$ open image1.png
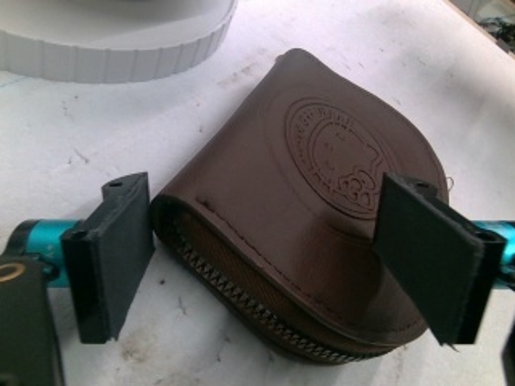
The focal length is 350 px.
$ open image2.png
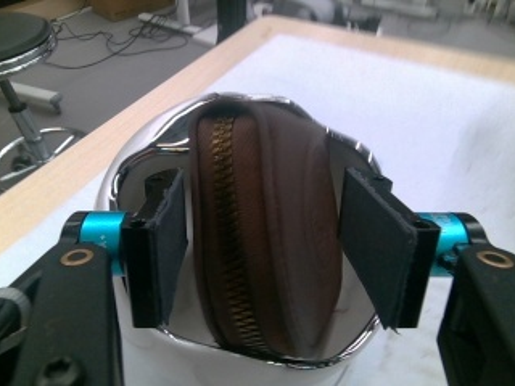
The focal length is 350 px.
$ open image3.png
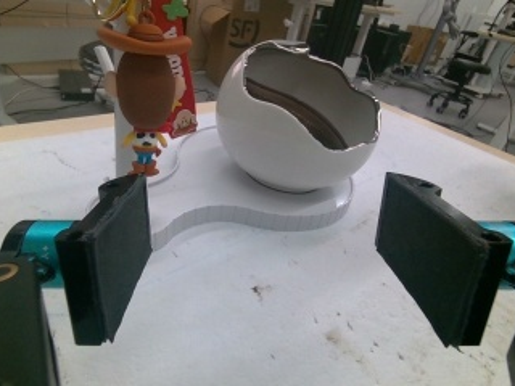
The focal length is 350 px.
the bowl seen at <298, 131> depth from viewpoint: 236 mm
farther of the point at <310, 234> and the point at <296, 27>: the point at <296, 27>
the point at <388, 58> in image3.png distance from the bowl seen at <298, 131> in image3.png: 4016 mm
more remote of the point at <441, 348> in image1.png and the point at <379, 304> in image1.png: the point at <441, 348> in image1.png
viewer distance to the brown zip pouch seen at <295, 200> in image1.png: 94 mm
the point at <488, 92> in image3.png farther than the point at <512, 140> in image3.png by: 487 mm
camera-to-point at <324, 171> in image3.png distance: 259 mm
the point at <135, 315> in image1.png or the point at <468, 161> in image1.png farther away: the point at <468, 161> in image1.png
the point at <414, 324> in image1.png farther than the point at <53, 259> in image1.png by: 26 mm
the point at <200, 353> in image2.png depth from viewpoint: 99 mm
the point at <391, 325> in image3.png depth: 218 mm
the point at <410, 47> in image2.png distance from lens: 491 mm
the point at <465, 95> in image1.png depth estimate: 282 mm
